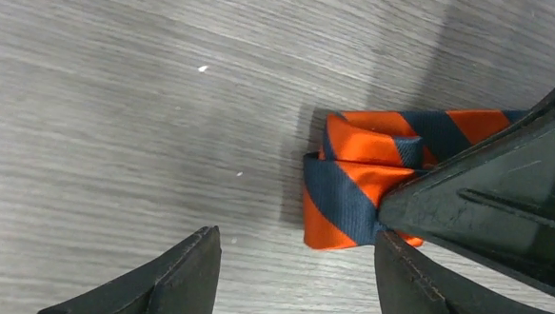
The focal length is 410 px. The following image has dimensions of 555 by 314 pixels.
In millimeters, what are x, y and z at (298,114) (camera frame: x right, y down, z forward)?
(9, -18, 182)

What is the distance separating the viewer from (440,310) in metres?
0.07

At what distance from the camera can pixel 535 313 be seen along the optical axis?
6.7cm

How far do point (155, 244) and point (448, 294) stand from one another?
0.416 ft

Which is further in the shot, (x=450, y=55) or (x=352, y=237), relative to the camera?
(x=450, y=55)

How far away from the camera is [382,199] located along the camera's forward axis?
0.17 metres

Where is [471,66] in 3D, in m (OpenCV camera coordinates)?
(0.097, -0.045, 0.202)

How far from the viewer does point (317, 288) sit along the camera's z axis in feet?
0.65

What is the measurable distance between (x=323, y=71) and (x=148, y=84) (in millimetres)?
72

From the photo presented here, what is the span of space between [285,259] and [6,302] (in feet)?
0.37

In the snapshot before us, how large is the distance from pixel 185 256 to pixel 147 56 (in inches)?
3.39

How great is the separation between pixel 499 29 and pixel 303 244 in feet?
0.47

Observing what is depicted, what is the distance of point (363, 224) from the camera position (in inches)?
6.81

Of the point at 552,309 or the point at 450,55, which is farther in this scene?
the point at 552,309

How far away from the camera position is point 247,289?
0.19 metres

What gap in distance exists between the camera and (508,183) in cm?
14.8

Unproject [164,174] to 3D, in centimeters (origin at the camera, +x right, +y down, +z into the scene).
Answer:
(-4.6, 0.7, 17.0)

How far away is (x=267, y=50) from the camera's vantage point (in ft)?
0.57

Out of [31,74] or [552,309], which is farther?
[552,309]

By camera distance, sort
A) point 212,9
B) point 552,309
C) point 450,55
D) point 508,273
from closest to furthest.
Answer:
point 508,273 → point 212,9 → point 450,55 → point 552,309

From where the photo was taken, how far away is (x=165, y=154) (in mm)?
169

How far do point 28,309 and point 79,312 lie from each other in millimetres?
117

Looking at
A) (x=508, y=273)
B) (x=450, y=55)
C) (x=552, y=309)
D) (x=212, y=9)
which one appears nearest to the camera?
(x=508, y=273)
